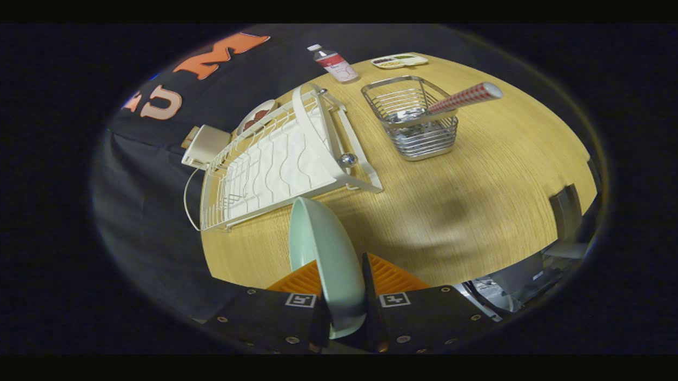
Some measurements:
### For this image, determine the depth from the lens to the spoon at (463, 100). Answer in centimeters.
8.4

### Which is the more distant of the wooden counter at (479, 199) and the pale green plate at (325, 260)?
wooden counter

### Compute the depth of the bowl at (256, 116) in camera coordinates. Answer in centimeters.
51.1

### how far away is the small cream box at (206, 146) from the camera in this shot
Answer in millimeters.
489

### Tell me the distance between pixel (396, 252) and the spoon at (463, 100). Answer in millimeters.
204

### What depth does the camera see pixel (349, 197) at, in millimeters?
265

